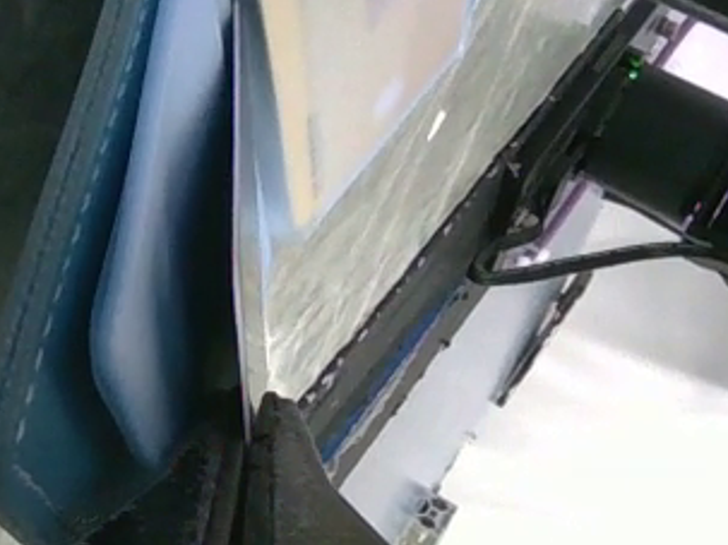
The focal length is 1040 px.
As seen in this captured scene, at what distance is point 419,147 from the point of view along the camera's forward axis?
0.983ft

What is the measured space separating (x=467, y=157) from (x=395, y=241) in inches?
2.02

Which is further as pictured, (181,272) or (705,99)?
(705,99)

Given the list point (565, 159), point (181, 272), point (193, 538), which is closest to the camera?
point (193, 538)

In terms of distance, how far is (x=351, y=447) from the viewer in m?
0.423

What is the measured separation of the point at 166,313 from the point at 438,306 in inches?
12.63

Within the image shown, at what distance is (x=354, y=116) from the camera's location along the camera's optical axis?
0.181m

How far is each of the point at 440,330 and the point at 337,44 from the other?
31.7 centimetres

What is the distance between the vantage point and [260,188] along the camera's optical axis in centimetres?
17.1

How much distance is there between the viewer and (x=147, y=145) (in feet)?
0.362

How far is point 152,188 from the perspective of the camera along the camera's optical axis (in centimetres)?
11.2

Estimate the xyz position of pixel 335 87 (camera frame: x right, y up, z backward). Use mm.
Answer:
(-5, 30, -168)

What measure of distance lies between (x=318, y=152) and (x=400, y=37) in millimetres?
25

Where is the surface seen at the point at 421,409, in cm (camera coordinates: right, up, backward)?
(3.1, -7.5, -56.8)

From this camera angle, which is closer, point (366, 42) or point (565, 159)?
point (366, 42)

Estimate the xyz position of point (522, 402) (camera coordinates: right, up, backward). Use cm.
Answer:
(16.8, -13.9, -112.2)

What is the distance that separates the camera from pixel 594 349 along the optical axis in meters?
1.109

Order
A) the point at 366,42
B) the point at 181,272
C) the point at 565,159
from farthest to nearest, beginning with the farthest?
the point at 565,159
the point at 366,42
the point at 181,272

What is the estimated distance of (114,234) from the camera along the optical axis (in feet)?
0.357

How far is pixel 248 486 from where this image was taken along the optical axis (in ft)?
0.340

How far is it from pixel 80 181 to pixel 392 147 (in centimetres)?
17.7

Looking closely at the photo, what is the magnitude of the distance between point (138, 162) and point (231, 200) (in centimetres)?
2.7
